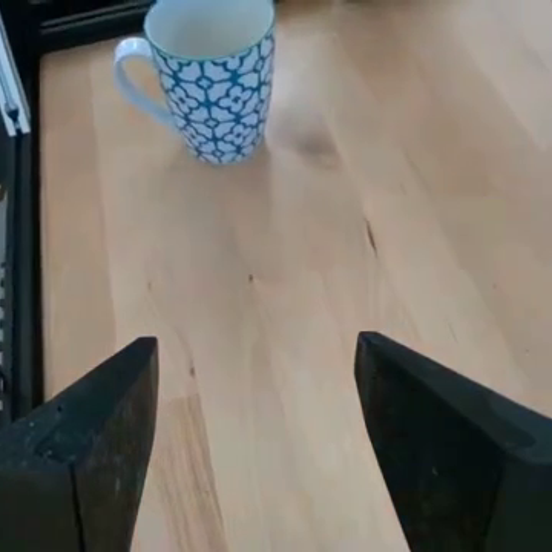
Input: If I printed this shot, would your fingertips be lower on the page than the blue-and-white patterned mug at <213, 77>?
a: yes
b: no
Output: a
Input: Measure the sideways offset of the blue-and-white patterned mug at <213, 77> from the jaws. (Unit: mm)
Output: 9 mm to the left.
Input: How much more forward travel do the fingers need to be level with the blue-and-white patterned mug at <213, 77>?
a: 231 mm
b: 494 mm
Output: a
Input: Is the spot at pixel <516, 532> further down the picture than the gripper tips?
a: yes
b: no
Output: a
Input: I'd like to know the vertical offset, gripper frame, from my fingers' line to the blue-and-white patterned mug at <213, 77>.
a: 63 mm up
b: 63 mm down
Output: a
